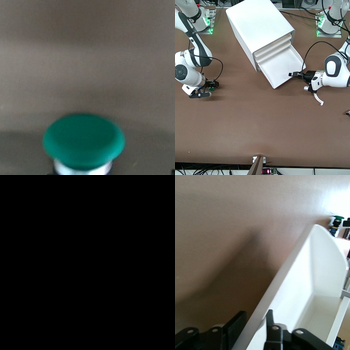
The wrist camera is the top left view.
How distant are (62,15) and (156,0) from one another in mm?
46

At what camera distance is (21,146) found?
0.650 feet

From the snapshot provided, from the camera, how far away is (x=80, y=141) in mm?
166

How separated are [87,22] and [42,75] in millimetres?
37

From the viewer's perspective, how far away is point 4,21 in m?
0.173

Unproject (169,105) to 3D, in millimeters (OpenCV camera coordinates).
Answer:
(42, 9, 182)

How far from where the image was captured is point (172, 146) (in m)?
0.190

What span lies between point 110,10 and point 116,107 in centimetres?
5.1

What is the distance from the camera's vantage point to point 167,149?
0.191m

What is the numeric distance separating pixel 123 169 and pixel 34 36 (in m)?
0.088

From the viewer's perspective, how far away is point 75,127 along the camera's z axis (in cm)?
17.5

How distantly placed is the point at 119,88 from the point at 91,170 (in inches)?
1.71

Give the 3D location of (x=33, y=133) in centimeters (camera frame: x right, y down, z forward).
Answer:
(-2.9, 2.5, 19.5)

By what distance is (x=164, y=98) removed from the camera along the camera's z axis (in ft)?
0.593

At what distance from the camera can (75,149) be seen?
162mm

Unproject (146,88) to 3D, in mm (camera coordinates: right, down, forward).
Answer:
(30, 0, 180)

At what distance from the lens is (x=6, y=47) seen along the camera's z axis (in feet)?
0.582
